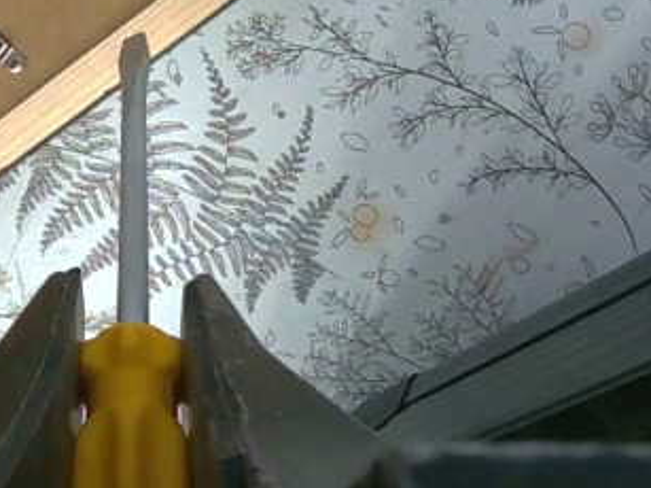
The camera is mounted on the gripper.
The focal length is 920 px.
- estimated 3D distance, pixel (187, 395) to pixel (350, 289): 0.229 meters
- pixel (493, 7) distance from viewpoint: 0.328 meters
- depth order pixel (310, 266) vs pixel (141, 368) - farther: Pixel (310, 266)
